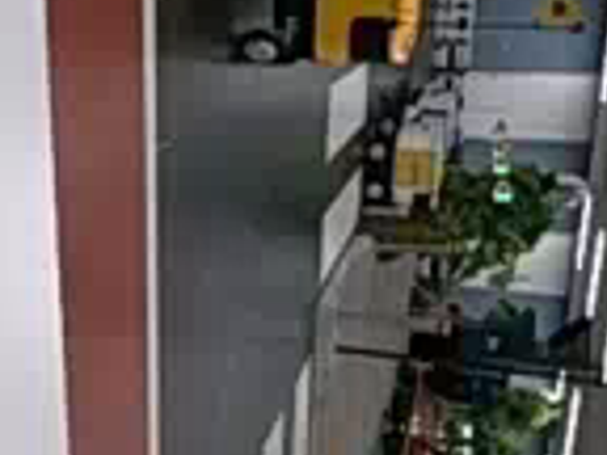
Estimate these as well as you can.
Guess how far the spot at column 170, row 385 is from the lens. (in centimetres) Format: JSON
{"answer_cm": 360.1}
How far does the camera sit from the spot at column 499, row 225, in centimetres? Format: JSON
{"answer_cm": 926.6}
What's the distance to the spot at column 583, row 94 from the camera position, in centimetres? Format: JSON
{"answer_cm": 1521.0}
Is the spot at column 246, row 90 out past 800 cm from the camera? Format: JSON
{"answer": false}
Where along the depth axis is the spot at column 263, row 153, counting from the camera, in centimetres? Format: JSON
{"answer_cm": 486.7}
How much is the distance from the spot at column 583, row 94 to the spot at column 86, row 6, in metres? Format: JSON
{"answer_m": 13.577}
